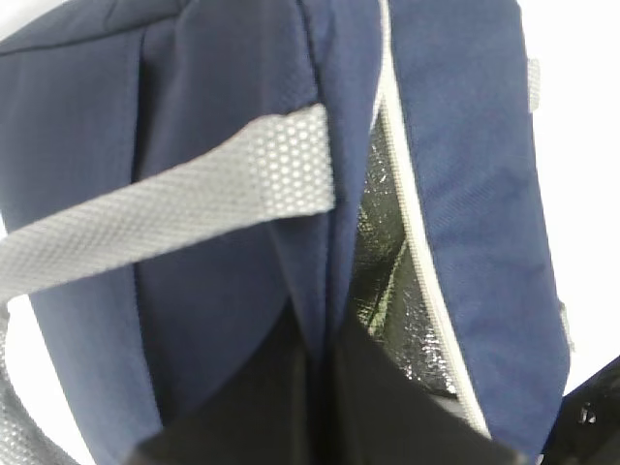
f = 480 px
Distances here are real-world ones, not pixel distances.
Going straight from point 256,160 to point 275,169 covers 4mm.
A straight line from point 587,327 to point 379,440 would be 494mm long.
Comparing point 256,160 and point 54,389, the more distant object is point 54,389.
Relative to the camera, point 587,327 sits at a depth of 471mm.
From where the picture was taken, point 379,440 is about 60mm away.
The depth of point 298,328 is 97mm.
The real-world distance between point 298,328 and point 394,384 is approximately 25mm.
